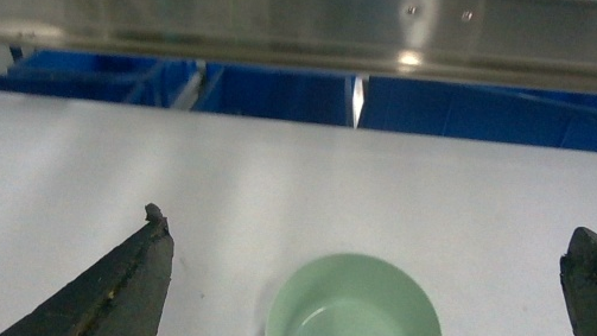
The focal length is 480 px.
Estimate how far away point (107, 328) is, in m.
0.07
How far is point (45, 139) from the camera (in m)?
0.52
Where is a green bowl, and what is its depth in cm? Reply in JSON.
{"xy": [354, 331], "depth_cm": 36.2}
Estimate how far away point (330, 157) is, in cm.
52.6
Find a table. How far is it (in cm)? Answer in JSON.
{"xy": [80, 168], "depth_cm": 48.3}
